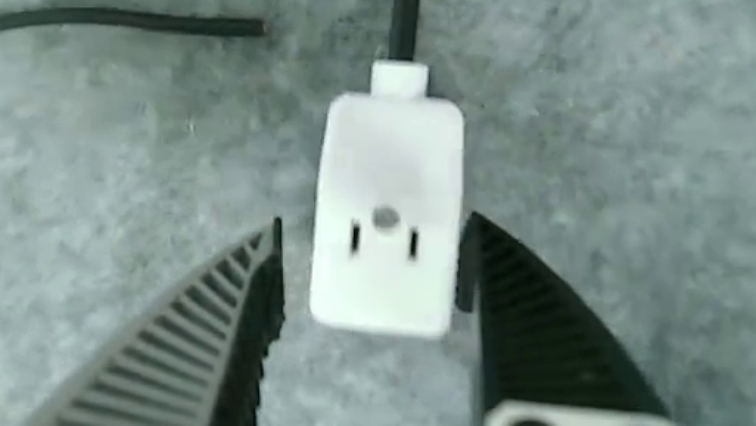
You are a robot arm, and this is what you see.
Does the white outlet socket at x=386, y=170 measure less than 0.06 metres from side to side? Write 1 for yes and 0 for no.
Answer: 1
How long is the white outlet socket at x=386, y=170, as best you can tell? (Unit: metres) Leave out the unit.
Answer: 0.056
